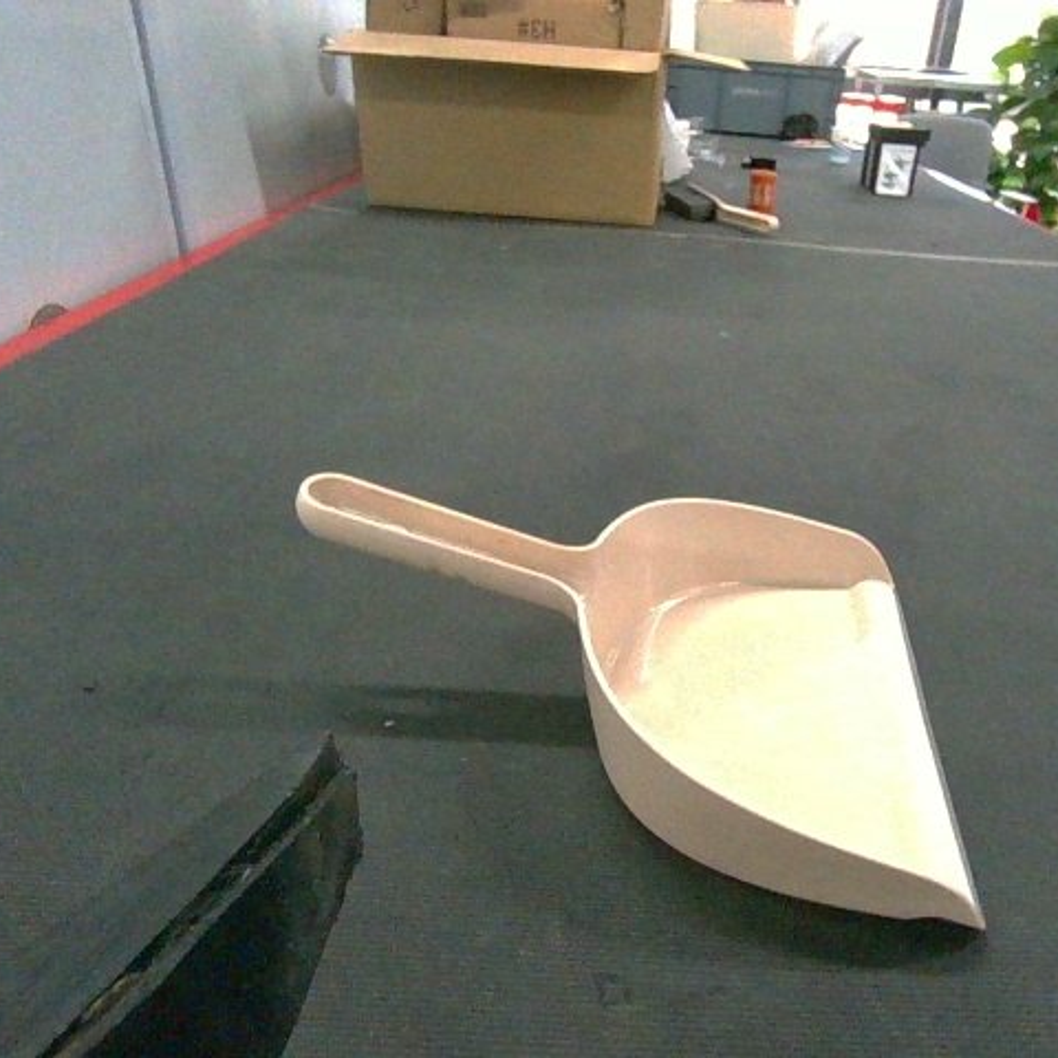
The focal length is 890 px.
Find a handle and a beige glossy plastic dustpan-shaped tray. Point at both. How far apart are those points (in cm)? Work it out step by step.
Handle: at (353, 512), depth ≈ 38.8 cm
Beige glossy plastic dustpan-shaped tray: at (759, 717), depth ≈ 41.6 cm
Offset across the image ≈ 20.4 cm
Depth offset = 41.6 - 38.8 = 2.8 cm
Total distance = sqrt(offset across the image^2 + depth offset^2) = sqrt(20.4^2 + 2.8^2) = 20.6 cm
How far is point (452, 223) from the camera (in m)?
1.364
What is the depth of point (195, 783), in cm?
36.3
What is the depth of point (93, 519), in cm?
54.2
